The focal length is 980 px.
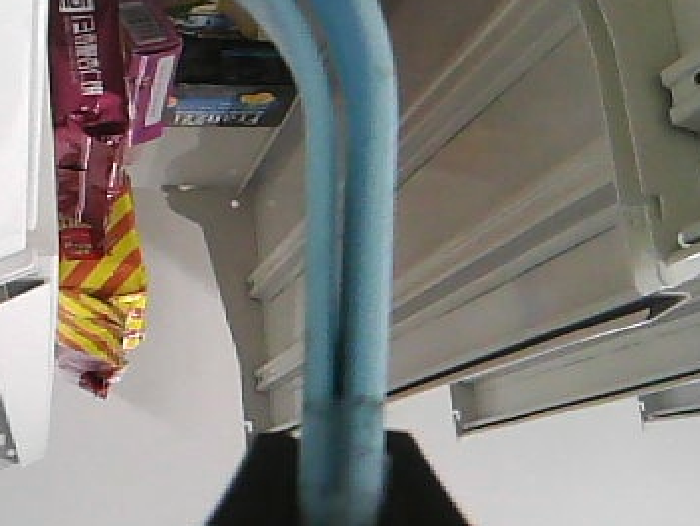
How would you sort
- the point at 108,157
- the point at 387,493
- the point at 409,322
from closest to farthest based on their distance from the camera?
1. the point at 387,493
2. the point at 108,157
3. the point at 409,322

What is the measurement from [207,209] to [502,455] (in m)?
0.570

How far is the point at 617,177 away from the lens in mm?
437

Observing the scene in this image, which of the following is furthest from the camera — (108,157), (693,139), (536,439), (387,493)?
(536,439)

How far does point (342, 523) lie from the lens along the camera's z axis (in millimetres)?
98

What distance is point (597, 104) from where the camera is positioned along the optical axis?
499 mm

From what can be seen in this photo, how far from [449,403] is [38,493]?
581 mm

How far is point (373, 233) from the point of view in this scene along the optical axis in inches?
3.92

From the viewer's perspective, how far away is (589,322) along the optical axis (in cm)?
51.5

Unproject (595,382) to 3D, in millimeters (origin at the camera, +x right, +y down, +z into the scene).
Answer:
(271, 132, 1087)

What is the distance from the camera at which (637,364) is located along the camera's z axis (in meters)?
1.033

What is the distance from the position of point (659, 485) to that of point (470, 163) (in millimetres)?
1074

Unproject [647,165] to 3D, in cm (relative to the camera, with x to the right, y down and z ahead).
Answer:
(13.0, -4.3, 43.0)

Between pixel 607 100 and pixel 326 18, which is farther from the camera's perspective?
pixel 607 100

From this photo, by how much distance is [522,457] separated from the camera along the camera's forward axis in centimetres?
147.9

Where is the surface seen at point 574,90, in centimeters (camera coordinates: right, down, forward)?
(11.9, -9.2, 52.1)

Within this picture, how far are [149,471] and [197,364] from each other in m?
0.160

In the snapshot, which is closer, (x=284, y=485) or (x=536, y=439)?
(x=284, y=485)

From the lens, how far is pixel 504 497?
4.786 ft

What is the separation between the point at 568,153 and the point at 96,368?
390 mm

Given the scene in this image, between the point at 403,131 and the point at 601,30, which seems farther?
the point at 403,131

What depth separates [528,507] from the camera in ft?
4.824

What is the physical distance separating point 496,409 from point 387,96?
1255mm
